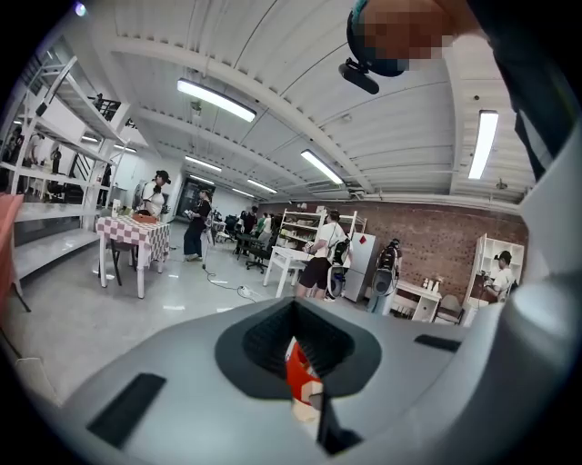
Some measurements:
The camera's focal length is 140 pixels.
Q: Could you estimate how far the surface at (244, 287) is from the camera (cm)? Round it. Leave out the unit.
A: 209
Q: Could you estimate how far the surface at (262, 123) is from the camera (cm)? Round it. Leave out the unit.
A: 204
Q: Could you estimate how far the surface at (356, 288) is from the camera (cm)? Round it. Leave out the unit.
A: 259
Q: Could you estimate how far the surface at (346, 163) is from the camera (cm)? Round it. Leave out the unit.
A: 241
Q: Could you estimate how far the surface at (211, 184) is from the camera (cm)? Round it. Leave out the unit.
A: 507
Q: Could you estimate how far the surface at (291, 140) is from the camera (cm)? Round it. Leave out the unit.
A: 239
